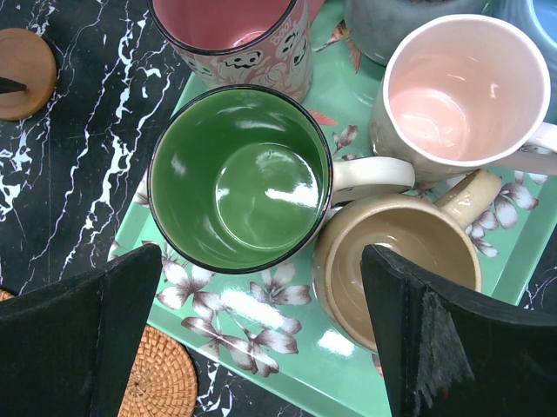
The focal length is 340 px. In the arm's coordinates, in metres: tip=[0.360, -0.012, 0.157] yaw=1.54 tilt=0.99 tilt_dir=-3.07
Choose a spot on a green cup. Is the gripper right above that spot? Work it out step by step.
Green cup: at (242, 184)
Spot straight below the gripper: (288, 248)
Offset right in the picture ≈ -0.038 m
Offset up in the picture ≈ 0.052 m
Picture right, in the arm's axes = (cos(yaw), sin(yaw)) = (cos(1.54), sin(1.54)) = (0.031, 1.000)
Picture up, in the arm's axes = (-sin(yaw), cos(yaw)) = (-1.000, 0.031)
Move = offset right · picture right + offset up · picture up = -0.038 · (0.031, 1.000) + 0.052 · (-1.000, 0.031) = (-0.053, -0.036) m
New position = tip + move = (0.360, -0.012) + (-0.053, -0.036) = (0.307, -0.048) m
Distance to move = √((-0.053)² + (-0.036)²) = 0.064 m
Lined up (within 0.02 m)? 0.064 ≥ 0.02, so no
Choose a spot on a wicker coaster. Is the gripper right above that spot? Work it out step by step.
Wicker coaster: at (161, 390)
Spot straight below the gripper: (288, 248)
Offset right in the picture ≈ -0.112 m
Offset up in the picture ≈ -0.123 m
Picture right, in the arm's axes = (cos(yaw), sin(yaw)) = (cos(1.54), sin(1.54)) = (0.031, 1.000)
Picture up, in the arm's axes = (-sin(yaw), cos(yaw)) = (-1.000, 0.031)
Move = offset right · picture right + offset up · picture up = -0.112 · (0.031, 1.000) + (-0.123) · (-1.000, 0.031) = (0.120, -0.116) m
New position = tip + move = (0.360, -0.012) + (0.120, -0.116) = (0.480, -0.128) m
Distance to move = √(0.120² + (-0.116)²) = 0.167 m
Lined up (within 0.02 m)? 0.167 ≥ 0.02, so no
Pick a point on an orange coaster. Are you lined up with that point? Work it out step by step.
Orange coaster: at (28, 62)
Spot straight below the gripper: (288, 248)
Offset right in the picture ≈ -0.252 m
Offset up in the picture ≈ 0.177 m
Picture right, in the arm's axes = (cos(yaw), sin(yaw)) = (cos(1.54), sin(1.54)) = (0.031, 1.000)
Picture up, in the arm's axes = (-sin(yaw), cos(yaw)) = (-1.000, 0.031)
Move = offset right · picture right + offset up · picture up = -0.252 · (0.031, 1.000) + 0.177 · (-1.000, 0.031) = (-0.185, -0.247) m
New position = tip + move = (0.360, -0.012) + (-0.185, -0.247) = (0.175, -0.259) m
Distance to move = √((-0.185)² + (-0.247)²) = 0.309 m
Lined up (within 0.02 m)? 0.309 ≥ 0.02, so no
